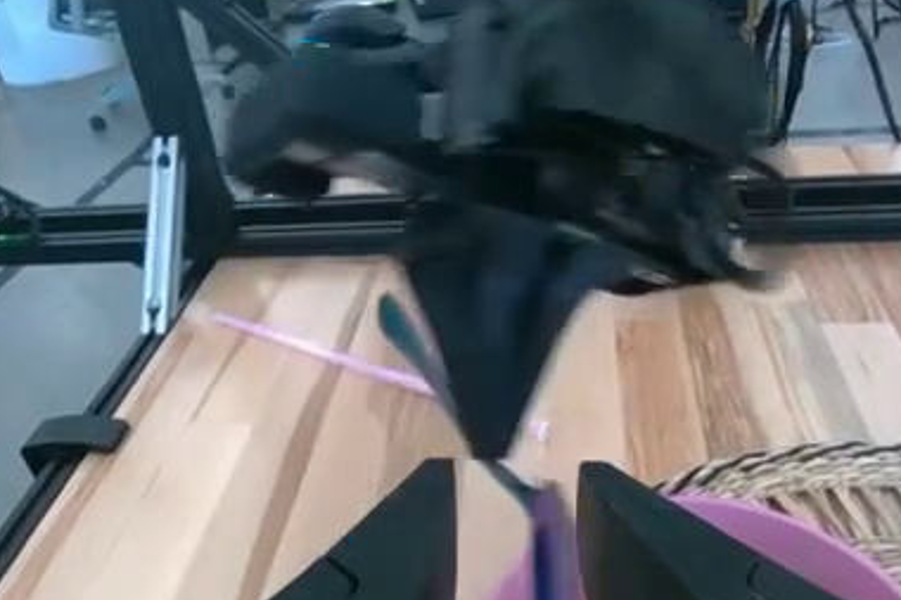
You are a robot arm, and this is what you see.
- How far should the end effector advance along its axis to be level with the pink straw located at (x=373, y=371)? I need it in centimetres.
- around 38 centimetres
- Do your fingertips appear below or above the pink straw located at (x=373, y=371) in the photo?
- below
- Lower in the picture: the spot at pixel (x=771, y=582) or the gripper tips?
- the spot at pixel (x=771, y=582)
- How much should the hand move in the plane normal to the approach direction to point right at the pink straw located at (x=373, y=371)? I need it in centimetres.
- left 6 centimetres, down 13 centimetres
